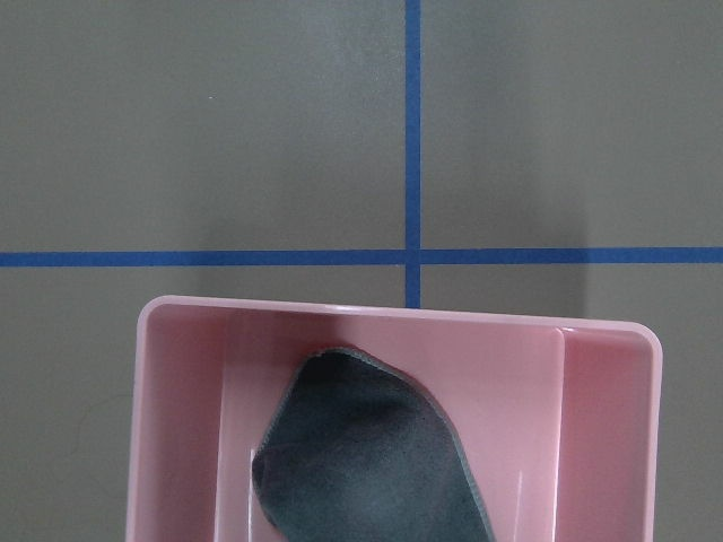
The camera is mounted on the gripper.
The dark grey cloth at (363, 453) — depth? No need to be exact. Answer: About 31 cm.
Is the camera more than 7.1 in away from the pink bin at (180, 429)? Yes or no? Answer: Yes.
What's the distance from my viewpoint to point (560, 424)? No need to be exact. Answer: About 34 cm.
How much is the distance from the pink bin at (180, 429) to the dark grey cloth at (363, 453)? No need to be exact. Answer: About 11 cm.
